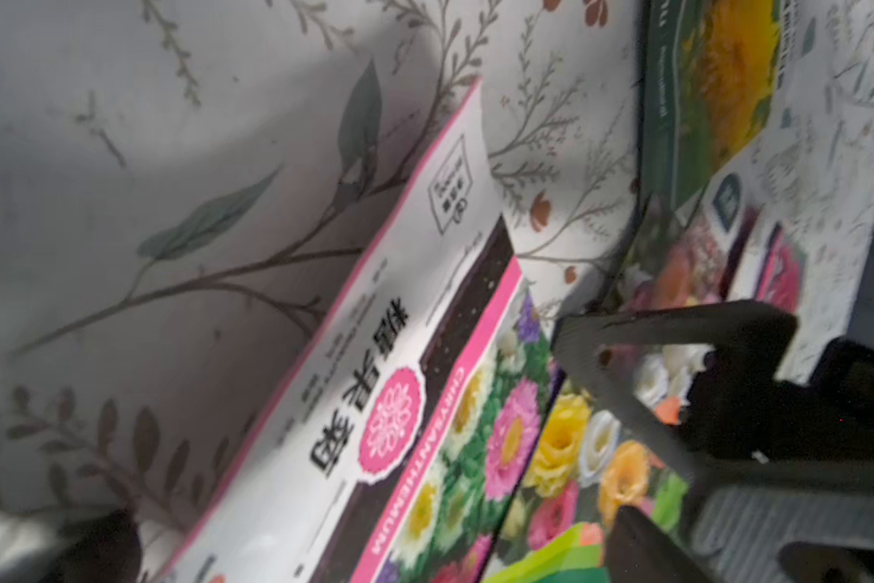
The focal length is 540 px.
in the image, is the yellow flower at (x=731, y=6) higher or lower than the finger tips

higher

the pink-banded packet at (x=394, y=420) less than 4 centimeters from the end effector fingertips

yes

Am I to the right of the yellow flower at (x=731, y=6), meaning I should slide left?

no

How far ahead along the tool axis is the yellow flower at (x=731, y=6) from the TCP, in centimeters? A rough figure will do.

roughly 16 centimeters

